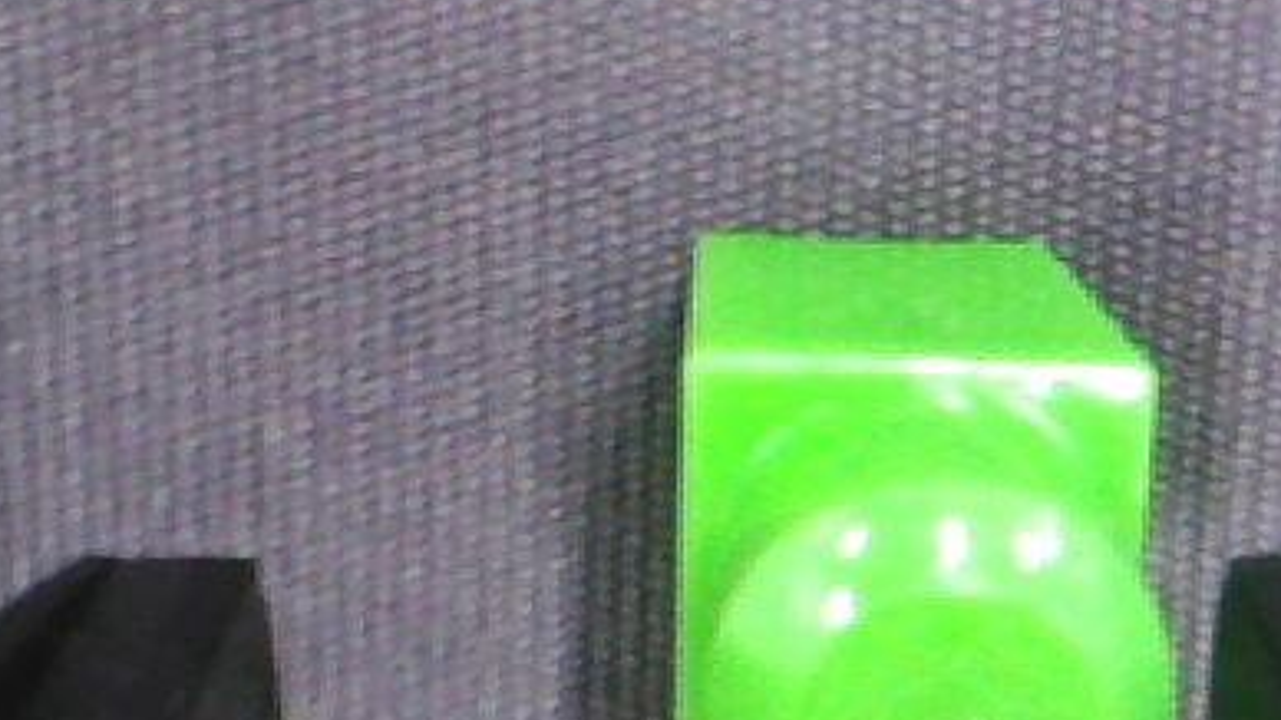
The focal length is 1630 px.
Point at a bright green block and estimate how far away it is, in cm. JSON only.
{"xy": [922, 648], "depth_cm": 9.2}
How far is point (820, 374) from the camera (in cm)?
10.9
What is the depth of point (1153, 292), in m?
0.139
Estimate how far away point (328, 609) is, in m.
0.146
